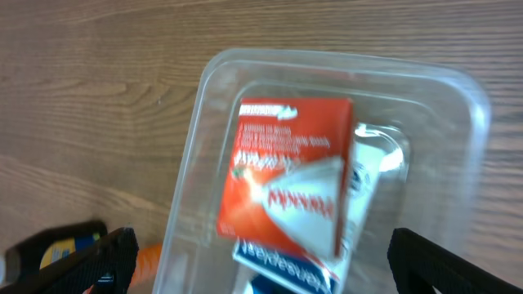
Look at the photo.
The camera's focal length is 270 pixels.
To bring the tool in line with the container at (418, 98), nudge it right.
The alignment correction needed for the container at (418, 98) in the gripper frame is 117 mm right and 23 mm up.
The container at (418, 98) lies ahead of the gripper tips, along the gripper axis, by 120 mm.
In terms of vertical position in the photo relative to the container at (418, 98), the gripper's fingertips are further down.
